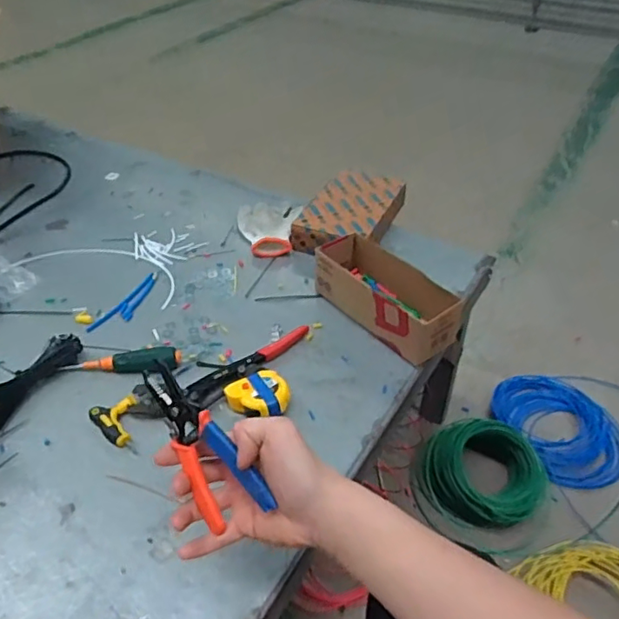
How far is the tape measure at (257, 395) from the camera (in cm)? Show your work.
Endpoints: (223, 393), (290, 393)
Physical size ~ 8.8 cm
Apparent size = 290 - 223 = 67 px
Focal length ~ 570 px
Distance from the camera = focal length * physical size / apparent size = 570 * 8.8 / 67 = 74.9 cm
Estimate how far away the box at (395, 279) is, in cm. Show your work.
Endpoints: (316, 249), (453, 343)
Physical size ~ 25.0 cm
Apparent size = sqrt((453 - 316)**2 + (343 - 249)**2) = 166 px
Distance from the camera = focal length * physical size / apparent size = 570 * 25.0 / 166 = 85.8 cm
